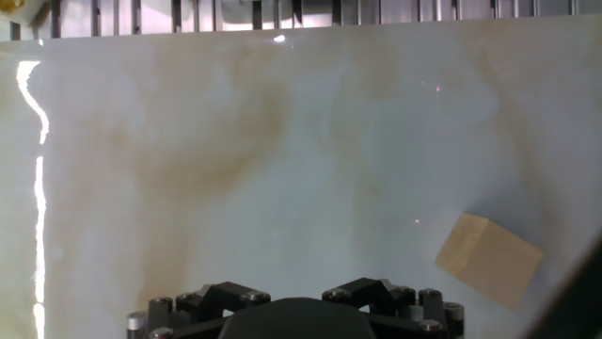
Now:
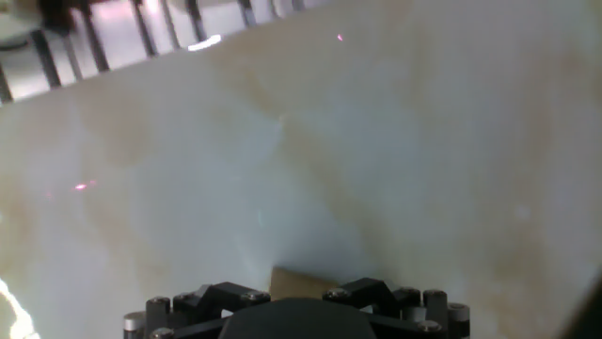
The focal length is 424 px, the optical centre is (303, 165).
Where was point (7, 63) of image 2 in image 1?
out of view
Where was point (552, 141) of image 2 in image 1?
out of view
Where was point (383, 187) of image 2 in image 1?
[526, 91]
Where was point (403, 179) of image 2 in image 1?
[542, 85]
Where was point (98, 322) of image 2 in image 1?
[284, 187]
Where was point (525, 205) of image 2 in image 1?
out of view
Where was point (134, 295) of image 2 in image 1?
[317, 166]
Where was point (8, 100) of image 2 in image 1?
out of view
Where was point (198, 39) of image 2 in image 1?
out of view
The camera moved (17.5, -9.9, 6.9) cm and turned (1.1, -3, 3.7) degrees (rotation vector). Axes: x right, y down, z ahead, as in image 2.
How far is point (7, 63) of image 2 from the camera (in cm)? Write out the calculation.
In image 1: out of view, so can't triangulate
Depth ≈ 32.7 cm
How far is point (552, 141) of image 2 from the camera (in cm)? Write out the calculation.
In image 1: out of view, so can't triangulate
Depth ≈ 34.8 cm
